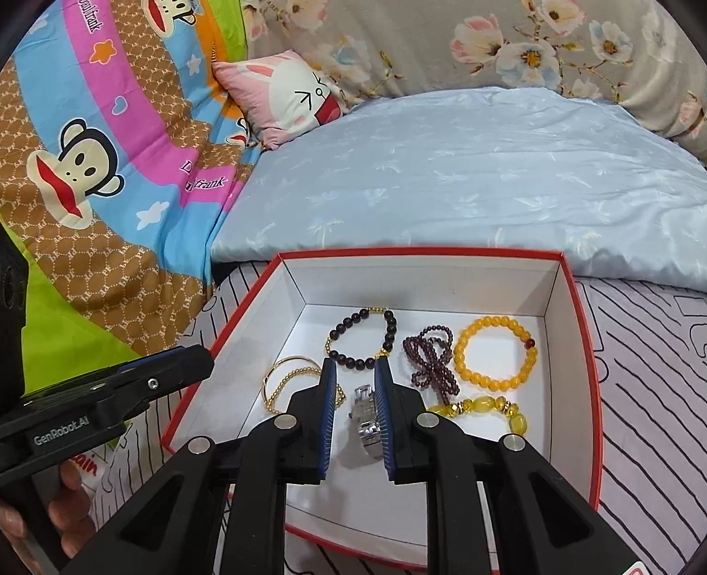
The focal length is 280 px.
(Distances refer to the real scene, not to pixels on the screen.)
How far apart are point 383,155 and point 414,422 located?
0.446 m

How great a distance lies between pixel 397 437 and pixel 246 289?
0.295 m

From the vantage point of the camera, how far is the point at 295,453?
0.068m

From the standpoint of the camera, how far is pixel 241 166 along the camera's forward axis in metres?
0.542

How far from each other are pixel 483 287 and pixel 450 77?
888 millimetres

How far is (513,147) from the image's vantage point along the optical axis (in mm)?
371

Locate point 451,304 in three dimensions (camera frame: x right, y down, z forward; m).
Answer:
(0.078, 0.013, 0.217)

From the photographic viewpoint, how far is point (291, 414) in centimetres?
8.0

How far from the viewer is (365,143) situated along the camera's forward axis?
51.1 centimetres

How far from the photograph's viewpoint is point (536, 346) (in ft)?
0.581

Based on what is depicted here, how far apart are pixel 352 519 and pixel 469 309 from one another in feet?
0.577

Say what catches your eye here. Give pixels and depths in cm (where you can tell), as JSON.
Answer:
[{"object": "orange bracelet", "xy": [495, 351]}, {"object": "steel watch", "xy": [367, 420]}, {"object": "striped bed cover", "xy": [651, 402]}, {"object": "yellow bracelet", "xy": [484, 409]}, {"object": "dark bead bracelet", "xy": [363, 338]}, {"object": "purple beads", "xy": [429, 361], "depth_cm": 19.3}]

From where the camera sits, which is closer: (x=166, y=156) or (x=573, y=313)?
(x=573, y=313)

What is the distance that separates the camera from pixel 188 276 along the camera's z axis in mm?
360

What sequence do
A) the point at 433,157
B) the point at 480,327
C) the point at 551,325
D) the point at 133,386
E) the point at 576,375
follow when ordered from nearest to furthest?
the point at 133,386 < the point at 576,375 < the point at 551,325 < the point at 480,327 < the point at 433,157

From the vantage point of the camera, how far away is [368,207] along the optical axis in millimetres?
315

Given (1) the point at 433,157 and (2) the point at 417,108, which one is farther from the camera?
(2) the point at 417,108

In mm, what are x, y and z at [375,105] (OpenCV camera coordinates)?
(67, -562, 746)
